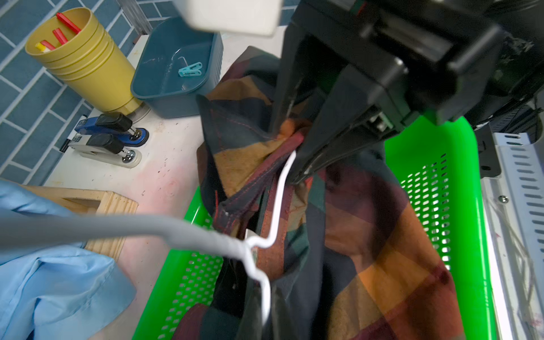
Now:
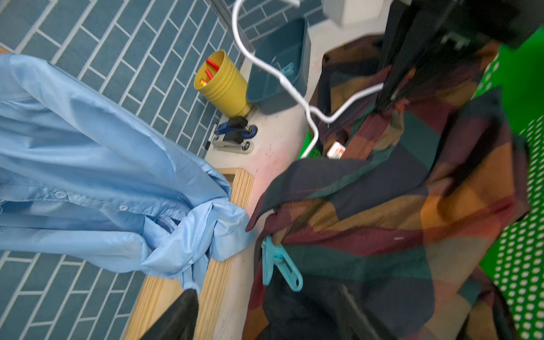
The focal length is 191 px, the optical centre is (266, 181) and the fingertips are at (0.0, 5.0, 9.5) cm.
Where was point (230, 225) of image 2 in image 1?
[72, 300]
